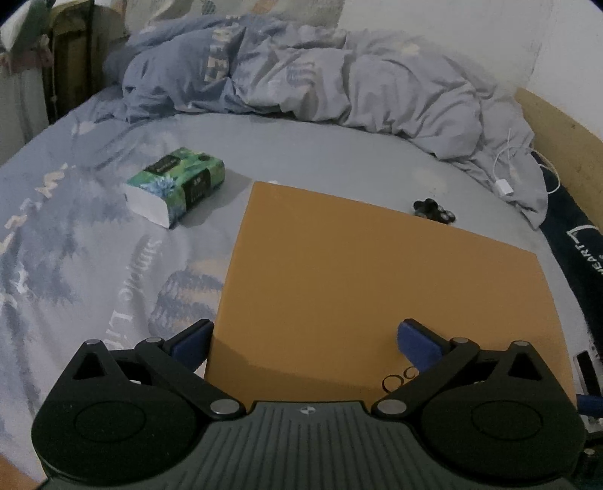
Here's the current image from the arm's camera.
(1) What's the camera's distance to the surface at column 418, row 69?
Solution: 68.9 centimetres
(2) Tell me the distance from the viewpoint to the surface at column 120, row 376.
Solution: 6.2 centimetres
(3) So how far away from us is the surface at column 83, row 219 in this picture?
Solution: 30.5 centimetres
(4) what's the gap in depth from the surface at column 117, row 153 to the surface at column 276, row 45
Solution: 26.1 centimetres
